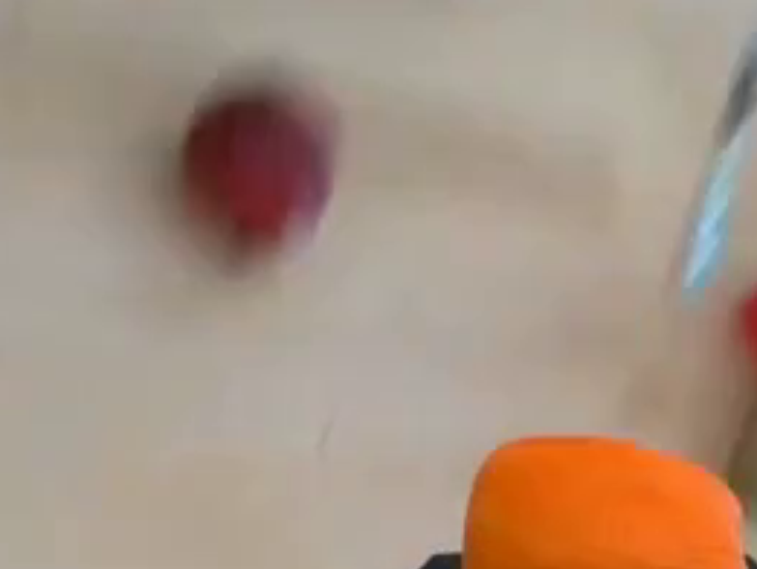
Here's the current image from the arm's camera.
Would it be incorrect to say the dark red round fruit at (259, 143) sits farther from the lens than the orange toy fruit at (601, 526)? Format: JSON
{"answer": "no"}
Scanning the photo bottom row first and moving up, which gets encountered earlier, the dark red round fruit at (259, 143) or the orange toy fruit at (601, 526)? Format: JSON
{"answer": "the orange toy fruit"}
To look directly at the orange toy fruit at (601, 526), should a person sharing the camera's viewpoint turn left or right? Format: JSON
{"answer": "right"}
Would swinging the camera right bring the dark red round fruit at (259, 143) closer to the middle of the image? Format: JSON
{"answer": "no"}
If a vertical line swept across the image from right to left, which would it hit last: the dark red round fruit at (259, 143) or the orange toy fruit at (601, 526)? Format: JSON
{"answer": "the dark red round fruit"}
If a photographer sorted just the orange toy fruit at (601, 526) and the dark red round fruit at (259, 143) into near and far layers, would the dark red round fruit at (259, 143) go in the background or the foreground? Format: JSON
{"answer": "the background"}
